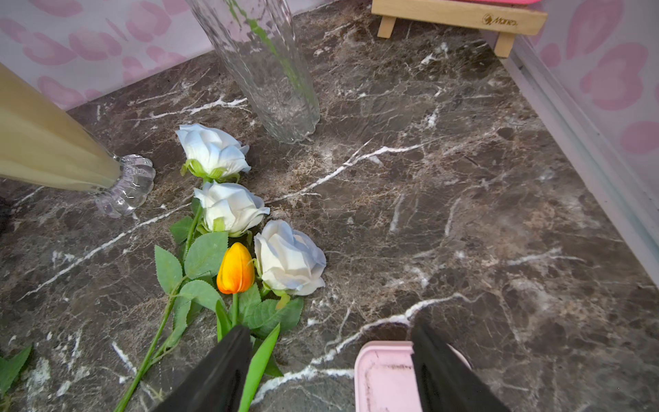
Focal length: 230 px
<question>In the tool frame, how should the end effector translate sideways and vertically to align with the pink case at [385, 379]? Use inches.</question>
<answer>Go 1.8 inches right and 4.2 inches down.</answer>
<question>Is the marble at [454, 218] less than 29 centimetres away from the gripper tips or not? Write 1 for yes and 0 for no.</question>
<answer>1</answer>
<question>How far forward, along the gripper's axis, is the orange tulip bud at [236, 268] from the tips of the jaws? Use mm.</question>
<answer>111 millimetres.</answer>
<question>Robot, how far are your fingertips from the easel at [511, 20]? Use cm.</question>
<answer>That's about 36.3 centimetres.</answer>
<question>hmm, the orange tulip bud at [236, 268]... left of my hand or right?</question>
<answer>Left, that's it.</answer>
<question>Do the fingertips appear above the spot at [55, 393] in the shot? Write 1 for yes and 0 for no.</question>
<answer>1.</answer>
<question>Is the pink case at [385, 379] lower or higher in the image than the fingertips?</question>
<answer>The pink case at [385, 379] is lower in the image.</answer>
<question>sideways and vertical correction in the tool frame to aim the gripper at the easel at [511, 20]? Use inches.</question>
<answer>Move 8.1 inches right and 5.8 inches up.</answer>
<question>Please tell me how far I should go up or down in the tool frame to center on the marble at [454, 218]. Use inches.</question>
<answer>Shift 1.1 inches down.</answer>
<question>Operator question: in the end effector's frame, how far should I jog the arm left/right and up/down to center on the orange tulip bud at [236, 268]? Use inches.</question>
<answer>Shift 3.5 inches left and 2.4 inches down.</answer>
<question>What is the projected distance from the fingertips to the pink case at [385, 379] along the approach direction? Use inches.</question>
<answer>1.7 inches more.</answer>
